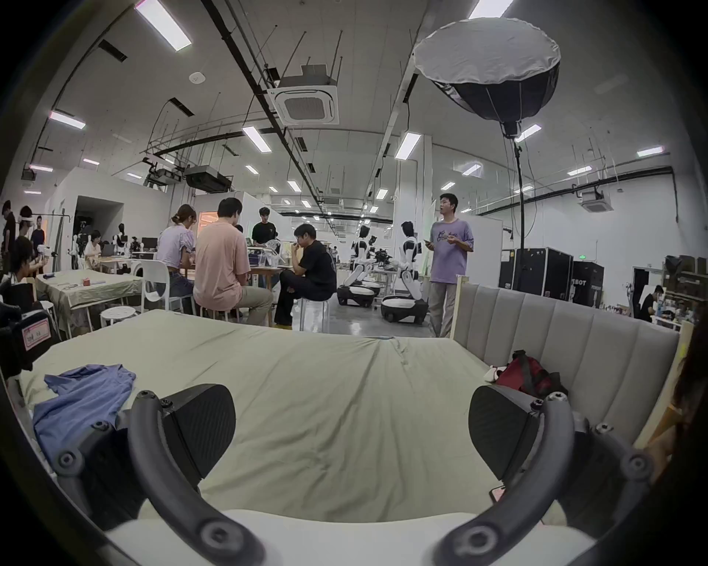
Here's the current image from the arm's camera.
The distance between the lens and the spot at (410, 128) is 499 centimetres.
With the spot at (487, 330) set to zero depth, the spot at (495, 231) sits at 199 centimetres.
The camera's distance to the spot at (243, 180) is greater than its distance to the spot at (410, 428) by 614 centimetres.
